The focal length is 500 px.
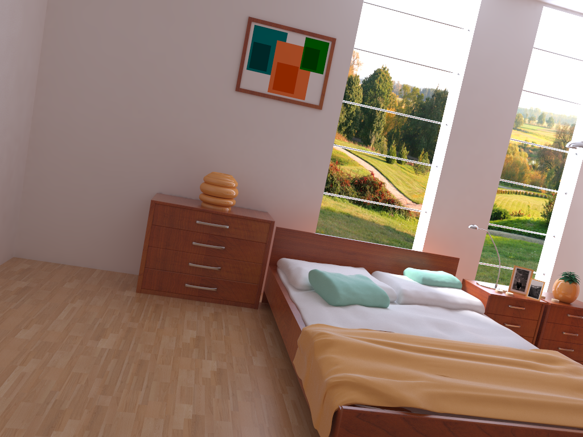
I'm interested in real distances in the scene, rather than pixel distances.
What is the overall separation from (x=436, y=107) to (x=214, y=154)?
11.0ft

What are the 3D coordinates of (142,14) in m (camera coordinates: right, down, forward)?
(-1.01, -1.38, 3.42)

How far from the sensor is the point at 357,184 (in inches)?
237

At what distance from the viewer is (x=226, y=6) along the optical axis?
3.50 meters

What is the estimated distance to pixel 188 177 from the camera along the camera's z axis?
143 inches

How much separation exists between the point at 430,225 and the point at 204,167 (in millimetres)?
1817

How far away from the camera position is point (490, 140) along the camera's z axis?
3.98 metres

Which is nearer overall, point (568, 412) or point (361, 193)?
point (568, 412)

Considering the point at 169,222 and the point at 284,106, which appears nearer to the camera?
the point at 169,222

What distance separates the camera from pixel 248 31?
354 cm

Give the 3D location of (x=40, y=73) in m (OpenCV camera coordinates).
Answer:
(-1.68, -0.97, 3.37)

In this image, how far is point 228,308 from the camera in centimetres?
335

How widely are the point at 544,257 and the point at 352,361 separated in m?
3.08

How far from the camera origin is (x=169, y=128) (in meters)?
3.56

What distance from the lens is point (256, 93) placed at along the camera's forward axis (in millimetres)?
3614

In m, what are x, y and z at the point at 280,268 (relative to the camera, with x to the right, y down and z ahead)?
(-0.08, 0.34, 3.43)

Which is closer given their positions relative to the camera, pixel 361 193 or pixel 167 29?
pixel 167 29

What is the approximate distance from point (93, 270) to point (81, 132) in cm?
97

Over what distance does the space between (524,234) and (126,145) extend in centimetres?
471

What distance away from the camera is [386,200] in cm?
609

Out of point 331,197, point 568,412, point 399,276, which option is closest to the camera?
point 568,412

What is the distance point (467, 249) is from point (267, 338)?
1.99m

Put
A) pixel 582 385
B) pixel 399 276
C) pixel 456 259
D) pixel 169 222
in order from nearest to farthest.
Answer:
1. pixel 582 385
2. pixel 169 222
3. pixel 399 276
4. pixel 456 259
